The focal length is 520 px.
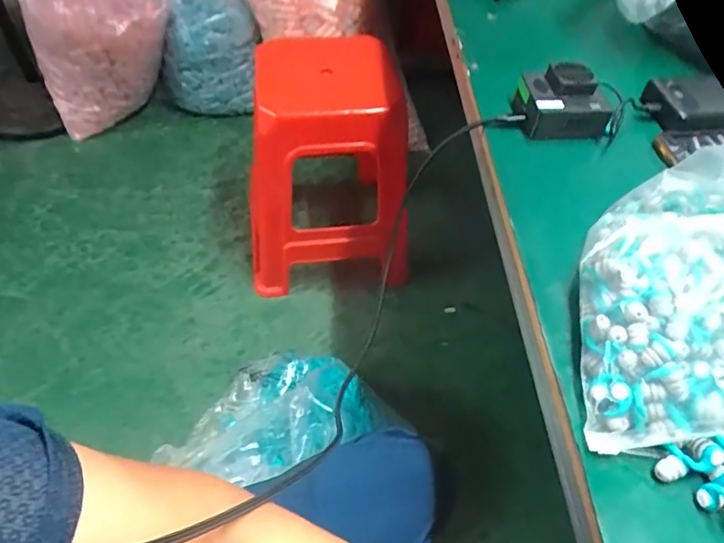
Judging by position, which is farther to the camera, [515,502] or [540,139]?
[515,502]

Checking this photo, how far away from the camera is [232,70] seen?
1323 mm

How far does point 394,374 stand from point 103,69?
1206mm

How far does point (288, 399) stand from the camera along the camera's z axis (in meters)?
0.875

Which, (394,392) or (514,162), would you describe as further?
(394,392)

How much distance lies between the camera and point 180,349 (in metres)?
1.197

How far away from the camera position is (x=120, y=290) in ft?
4.255

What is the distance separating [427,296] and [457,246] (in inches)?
5.77

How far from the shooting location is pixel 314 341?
3.816 feet

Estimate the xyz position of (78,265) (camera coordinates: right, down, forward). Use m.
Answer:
(-0.731, -0.015, 1.334)

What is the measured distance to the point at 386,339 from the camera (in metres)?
1.163

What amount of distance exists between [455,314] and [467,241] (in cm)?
18.1

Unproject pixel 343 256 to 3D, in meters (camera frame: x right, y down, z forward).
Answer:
(-0.043, -0.035, 1.195)

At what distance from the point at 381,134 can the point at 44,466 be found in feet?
2.711

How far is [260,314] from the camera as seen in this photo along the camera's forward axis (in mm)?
1208

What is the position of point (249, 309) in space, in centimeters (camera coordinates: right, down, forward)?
(-26.6, 8.9, 122.2)

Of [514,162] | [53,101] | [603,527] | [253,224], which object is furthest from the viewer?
[53,101]

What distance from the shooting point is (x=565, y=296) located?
1.307 ft

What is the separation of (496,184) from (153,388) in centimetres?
89.7

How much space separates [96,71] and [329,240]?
37.63 inches

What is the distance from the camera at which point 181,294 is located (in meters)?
1.263

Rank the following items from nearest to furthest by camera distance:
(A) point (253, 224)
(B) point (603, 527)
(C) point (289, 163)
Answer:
(B) point (603, 527)
(C) point (289, 163)
(A) point (253, 224)
